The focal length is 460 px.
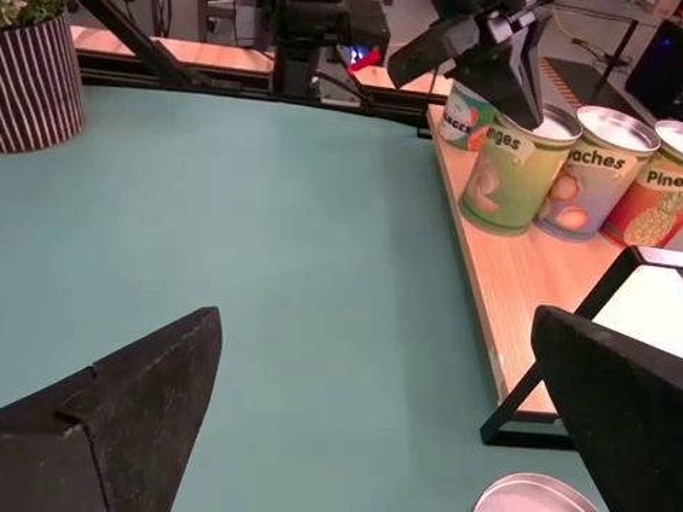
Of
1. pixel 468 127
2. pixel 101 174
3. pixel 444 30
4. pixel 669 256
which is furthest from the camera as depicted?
pixel 468 127

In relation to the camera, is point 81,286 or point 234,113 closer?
point 81,286

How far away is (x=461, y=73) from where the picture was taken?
34.0 cm

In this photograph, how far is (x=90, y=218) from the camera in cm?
39.0

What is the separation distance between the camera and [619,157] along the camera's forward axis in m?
0.350

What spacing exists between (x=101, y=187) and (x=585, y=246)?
0.442 m

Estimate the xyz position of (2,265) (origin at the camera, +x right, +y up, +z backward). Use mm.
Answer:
(-253, -7, -340)

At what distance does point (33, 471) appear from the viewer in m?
0.051

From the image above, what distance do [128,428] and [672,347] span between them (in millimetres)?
386

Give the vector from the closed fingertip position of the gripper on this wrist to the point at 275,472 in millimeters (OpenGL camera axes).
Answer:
(-50, -110, -163)

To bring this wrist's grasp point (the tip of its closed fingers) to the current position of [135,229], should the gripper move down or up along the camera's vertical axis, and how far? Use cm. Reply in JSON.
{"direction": "up", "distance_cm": 4.0}

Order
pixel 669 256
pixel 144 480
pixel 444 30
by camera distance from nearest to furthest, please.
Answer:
pixel 144 480 → pixel 669 256 → pixel 444 30

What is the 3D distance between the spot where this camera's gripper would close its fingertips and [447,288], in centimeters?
30.8

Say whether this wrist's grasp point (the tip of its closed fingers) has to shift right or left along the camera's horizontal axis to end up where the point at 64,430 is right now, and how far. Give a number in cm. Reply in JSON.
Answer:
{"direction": "left", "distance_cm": 4.5}

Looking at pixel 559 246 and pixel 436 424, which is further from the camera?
pixel 559 246

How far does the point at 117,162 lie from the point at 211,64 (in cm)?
23.5

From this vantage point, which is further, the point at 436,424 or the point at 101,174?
the point at 101,174

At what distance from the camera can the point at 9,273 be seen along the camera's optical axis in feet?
1.103

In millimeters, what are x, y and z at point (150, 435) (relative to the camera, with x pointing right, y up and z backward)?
(-31, -30, -75)

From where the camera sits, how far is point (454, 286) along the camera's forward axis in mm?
407

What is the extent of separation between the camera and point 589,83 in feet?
10.530

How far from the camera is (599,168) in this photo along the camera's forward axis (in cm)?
35.8

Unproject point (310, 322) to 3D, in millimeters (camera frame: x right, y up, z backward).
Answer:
(-23, -51, -354)

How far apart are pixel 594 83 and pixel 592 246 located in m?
3.444

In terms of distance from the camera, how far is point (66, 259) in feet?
1.164

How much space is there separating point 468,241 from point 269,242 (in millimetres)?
172

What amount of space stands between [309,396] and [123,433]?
0.830 ft
